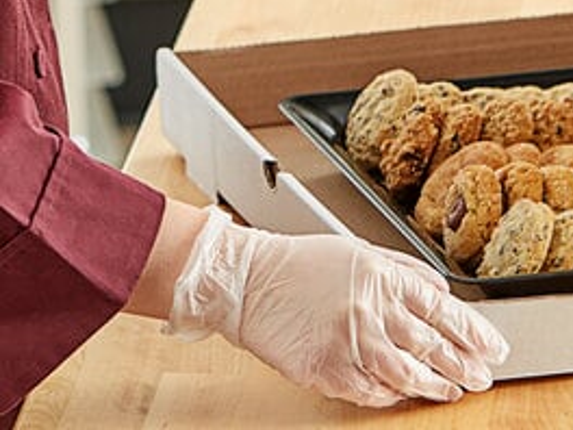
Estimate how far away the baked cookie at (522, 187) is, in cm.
272.3
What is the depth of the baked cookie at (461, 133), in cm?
281.2
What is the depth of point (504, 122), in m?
2.82
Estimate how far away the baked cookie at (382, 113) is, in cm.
284.4
